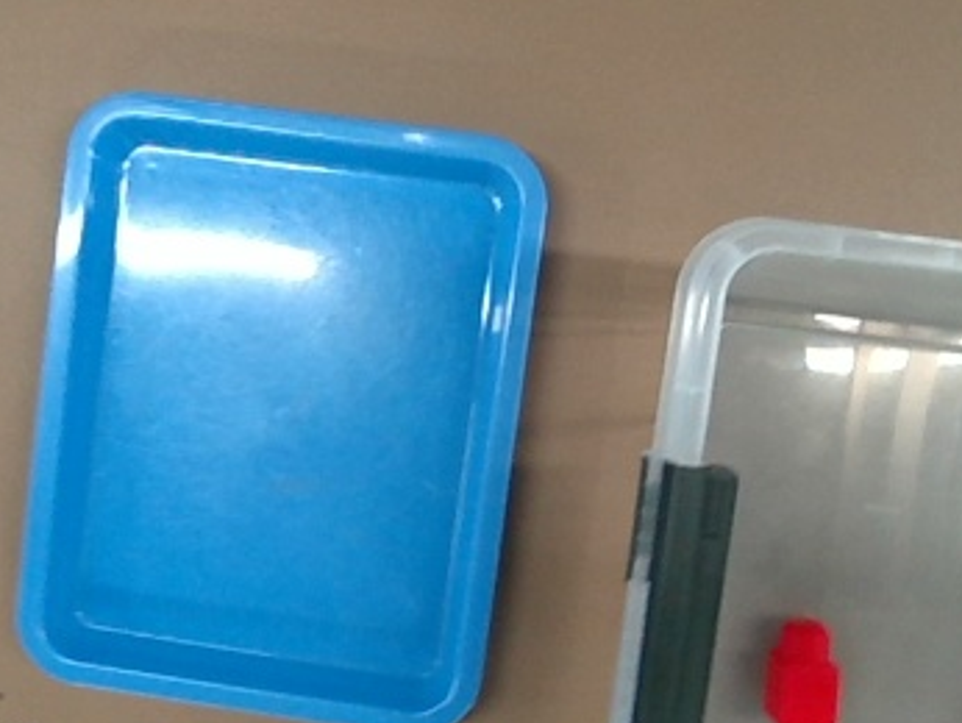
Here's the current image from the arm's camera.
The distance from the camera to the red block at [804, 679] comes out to 578 millimeters.
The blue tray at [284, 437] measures 267 millimeters across.
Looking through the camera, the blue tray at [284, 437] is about 620 millimeters away.
